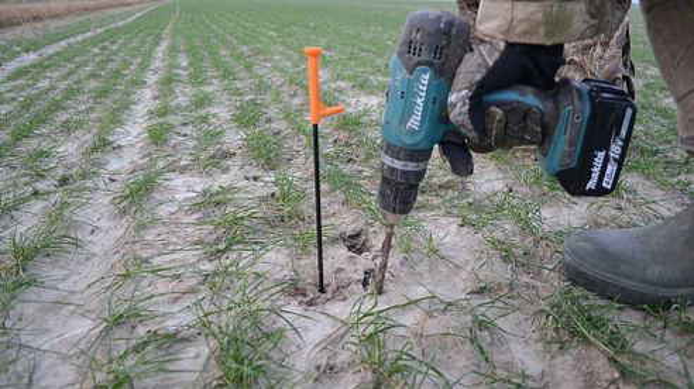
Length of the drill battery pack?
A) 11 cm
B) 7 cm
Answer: A
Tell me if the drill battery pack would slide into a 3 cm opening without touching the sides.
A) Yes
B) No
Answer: B
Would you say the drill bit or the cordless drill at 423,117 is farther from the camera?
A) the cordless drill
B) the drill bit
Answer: B
